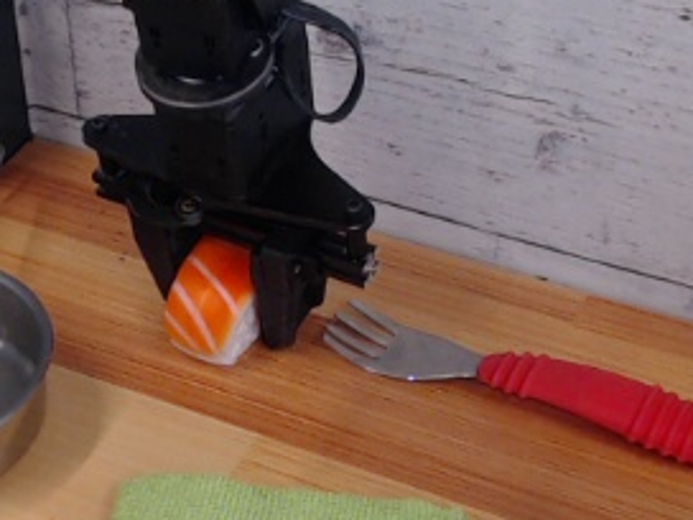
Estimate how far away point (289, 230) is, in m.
0.477
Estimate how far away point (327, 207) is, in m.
0.466
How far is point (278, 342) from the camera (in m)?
0.515
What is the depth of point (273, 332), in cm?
51.1
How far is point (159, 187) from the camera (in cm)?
49.8
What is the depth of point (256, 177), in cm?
47.1
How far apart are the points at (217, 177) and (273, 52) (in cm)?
4.0
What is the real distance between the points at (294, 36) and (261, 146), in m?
0.033
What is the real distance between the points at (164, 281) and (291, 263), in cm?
6.1
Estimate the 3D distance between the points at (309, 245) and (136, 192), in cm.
6.1
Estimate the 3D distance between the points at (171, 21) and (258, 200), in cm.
6.8
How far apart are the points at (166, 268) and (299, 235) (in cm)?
5.8
